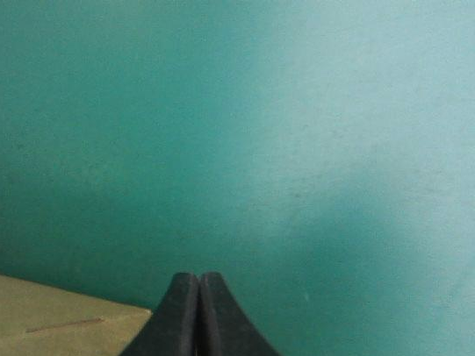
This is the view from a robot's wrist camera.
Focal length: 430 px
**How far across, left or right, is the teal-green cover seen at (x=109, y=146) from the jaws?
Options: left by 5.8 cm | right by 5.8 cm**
left by 5.8 cm

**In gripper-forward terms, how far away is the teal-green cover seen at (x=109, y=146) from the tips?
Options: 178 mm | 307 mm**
178 mm

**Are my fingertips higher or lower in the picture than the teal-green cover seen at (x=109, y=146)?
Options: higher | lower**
lower

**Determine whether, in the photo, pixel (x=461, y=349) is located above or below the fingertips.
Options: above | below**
below

